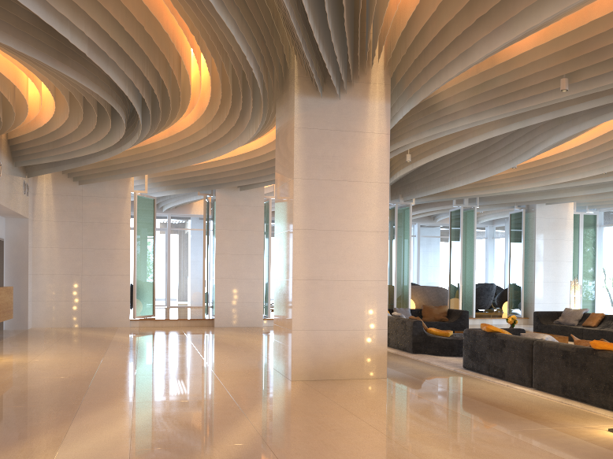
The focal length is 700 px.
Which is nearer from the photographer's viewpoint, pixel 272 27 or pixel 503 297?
pixel 272 27

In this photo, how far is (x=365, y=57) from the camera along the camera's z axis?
900cm

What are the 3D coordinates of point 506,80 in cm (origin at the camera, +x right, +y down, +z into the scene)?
(251, -187, 887)

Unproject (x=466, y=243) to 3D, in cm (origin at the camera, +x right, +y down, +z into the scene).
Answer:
(471, 41, 2038)

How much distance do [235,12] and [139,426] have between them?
12.3 feet

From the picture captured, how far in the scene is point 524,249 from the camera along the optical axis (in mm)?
20289

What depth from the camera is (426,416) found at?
630 centimetres

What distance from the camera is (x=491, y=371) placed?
8.84 meters

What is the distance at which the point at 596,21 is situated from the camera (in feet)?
24.1

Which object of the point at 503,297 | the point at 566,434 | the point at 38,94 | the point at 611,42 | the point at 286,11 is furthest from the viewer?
the point at 503,297

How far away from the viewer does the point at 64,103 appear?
39.7 ft

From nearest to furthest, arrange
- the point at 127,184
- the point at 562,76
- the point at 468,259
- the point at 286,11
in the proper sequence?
the point at 286,11 < the point at 562,76 < the point at 127,184 < the point at 468,259

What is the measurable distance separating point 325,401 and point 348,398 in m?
0.29

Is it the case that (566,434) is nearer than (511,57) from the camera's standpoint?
Yes

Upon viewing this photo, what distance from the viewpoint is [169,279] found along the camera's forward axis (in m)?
25.0

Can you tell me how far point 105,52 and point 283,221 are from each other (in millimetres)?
3028

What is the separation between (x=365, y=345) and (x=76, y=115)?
660cm

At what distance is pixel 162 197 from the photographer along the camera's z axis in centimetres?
2237

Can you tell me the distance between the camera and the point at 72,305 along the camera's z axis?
1738cm

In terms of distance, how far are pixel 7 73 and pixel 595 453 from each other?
28.4ft

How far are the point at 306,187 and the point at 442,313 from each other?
8.37m

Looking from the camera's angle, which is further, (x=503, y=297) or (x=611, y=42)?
(x=503, y=297)

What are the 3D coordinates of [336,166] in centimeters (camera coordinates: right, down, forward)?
(38, -78, 882)
